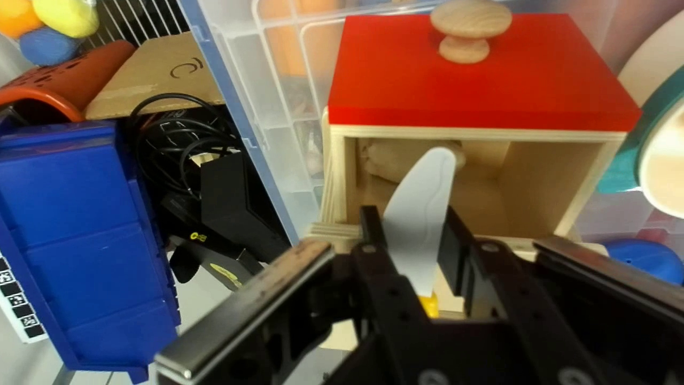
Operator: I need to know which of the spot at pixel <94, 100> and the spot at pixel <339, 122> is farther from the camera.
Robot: the spot at pixel <94, 100>
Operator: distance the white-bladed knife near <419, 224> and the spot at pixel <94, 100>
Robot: 0.518 m
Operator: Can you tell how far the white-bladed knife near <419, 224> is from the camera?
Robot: 0.155 m
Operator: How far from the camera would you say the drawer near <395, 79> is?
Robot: 0.165 m
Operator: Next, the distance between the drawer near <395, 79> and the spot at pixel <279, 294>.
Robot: 0.105 m
